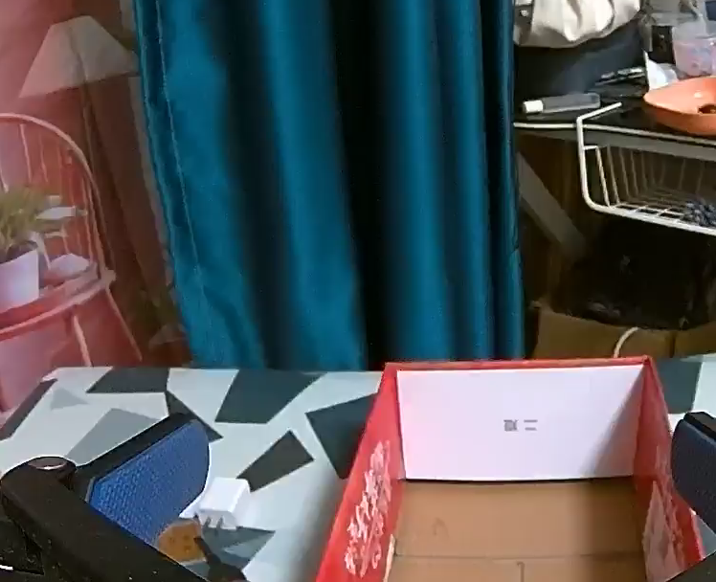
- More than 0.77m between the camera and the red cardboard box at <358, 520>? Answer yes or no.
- no
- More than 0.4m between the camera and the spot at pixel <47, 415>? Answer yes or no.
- yes
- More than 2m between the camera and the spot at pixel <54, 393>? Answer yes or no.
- no
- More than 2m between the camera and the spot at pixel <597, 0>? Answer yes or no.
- no
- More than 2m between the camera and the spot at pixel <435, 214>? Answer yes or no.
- no
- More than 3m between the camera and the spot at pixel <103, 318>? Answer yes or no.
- no
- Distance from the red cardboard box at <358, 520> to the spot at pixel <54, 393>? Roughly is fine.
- approx. 0.56m
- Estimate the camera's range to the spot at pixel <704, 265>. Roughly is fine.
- approx. 1.17m
